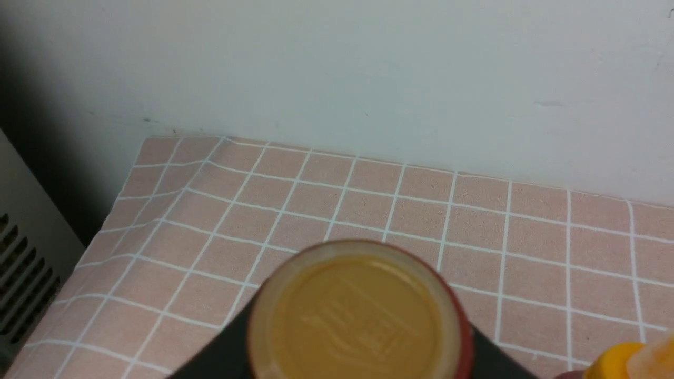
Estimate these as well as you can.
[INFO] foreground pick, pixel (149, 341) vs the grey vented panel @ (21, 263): pixel (149, 341)
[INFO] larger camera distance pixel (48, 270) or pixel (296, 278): pixel (48, 270)
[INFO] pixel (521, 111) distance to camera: 39.1 cm
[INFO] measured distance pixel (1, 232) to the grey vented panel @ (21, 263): 4.5 cm
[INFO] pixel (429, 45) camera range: 37.2 cm
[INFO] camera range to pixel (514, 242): 39.9 cm
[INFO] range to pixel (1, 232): 45.8 cm
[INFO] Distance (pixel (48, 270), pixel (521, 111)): 51.2 cm
